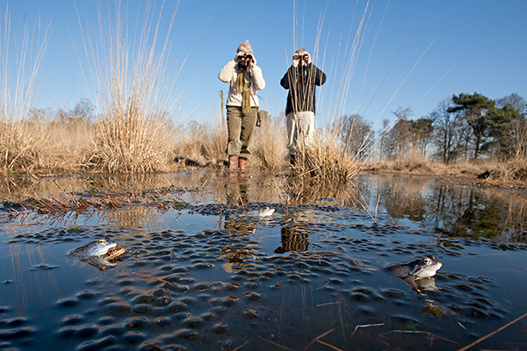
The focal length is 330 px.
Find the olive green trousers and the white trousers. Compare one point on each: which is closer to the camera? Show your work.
Olive green trousers: pixel (240, 131), depth ~ 459.6 cm
White trousers: pixel (299, 129), depth ~ 406.7 cm
Comparison: 406.7 < 459.6
Closer to the camera: white trousers
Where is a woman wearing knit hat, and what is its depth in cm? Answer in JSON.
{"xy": [241, 103], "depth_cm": 435.0}
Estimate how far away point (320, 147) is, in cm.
360.8
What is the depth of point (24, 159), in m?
4.082
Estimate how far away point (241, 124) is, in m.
4.559
